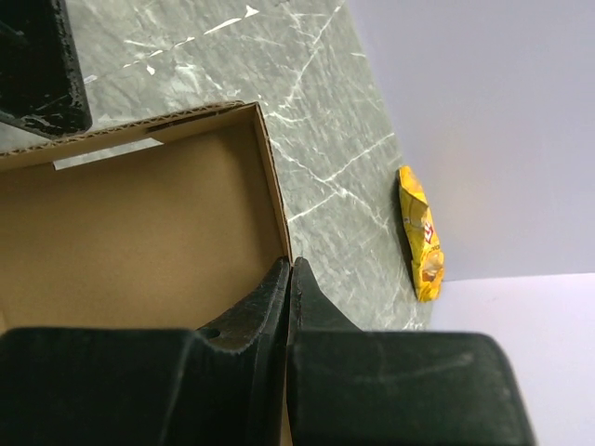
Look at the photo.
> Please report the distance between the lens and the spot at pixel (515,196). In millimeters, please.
I'd say 672 mm.
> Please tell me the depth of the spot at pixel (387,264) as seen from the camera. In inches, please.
Roughly 22.2 in from the viewpoint.
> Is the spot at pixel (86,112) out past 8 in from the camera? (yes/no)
no
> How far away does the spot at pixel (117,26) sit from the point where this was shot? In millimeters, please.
Estimated at 239 mm.
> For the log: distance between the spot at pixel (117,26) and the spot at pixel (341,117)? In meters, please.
Just about 0.320 m.
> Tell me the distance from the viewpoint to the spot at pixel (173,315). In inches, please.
Looks like 6.4 in.
